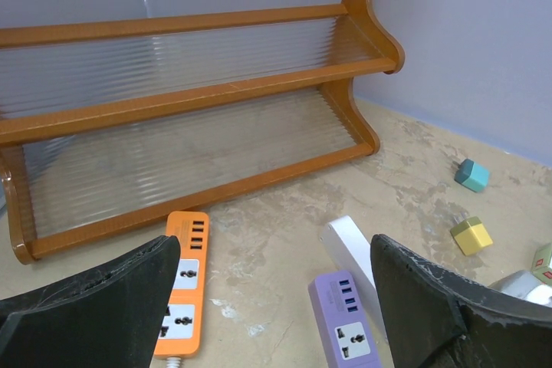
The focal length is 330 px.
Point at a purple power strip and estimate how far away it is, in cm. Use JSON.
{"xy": [343, 326], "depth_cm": 36.4}
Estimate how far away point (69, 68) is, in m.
0.374
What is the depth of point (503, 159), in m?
0.626
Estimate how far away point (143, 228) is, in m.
0.408
